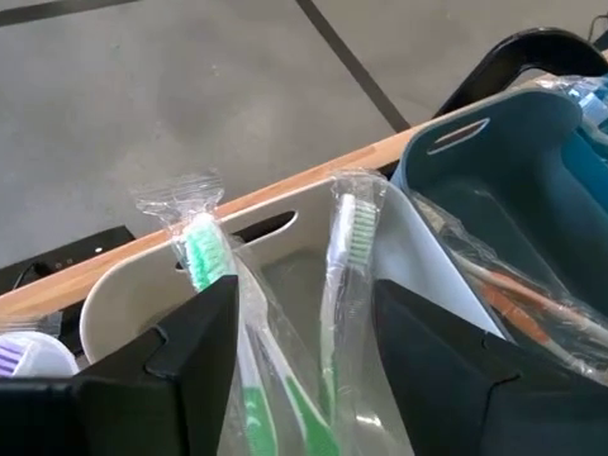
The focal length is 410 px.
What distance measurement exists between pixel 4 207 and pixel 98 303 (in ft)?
3.625

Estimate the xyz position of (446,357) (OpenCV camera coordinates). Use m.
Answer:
(0.024, 0.022, 0.072)

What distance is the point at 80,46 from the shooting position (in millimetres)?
1283

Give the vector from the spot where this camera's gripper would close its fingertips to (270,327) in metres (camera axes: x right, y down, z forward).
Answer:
(-0.014, 0.017, 0.044)

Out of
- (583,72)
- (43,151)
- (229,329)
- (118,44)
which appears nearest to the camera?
(229,329)

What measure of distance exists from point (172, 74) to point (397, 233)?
1.343 metres

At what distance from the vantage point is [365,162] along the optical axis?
259mm

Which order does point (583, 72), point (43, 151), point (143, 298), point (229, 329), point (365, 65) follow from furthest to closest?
point (365, 65) → point (43, 151) → point (583, 72) → point (143, 298) → point (229, 329)

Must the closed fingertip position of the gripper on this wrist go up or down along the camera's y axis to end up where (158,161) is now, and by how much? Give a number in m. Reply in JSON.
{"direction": "up", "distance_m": 0.214}

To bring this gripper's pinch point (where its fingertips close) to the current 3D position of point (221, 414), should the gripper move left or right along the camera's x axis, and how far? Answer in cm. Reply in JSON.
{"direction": "left", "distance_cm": 1.8}

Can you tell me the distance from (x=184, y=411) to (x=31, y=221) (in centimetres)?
115.0

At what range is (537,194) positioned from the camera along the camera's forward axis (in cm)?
27.8

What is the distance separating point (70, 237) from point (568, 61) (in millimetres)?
1045

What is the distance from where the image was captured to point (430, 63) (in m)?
1.710

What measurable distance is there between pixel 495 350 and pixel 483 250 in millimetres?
183

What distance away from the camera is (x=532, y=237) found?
28.8cm

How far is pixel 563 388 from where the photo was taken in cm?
5.8

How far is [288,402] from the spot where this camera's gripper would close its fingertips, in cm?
6.2

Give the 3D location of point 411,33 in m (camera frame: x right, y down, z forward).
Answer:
(0.446, -0.820, 1.770)

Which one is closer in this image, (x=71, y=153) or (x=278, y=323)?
(x=278, y=323)

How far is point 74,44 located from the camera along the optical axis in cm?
127.7

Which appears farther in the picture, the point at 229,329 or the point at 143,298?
the point at 143,298

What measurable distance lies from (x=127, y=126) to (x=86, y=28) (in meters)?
0.442

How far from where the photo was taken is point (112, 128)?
117.6 cm

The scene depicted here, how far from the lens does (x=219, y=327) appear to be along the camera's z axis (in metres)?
0.080

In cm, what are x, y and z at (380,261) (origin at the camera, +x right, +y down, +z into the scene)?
(3.7, 1.7, 20.5)
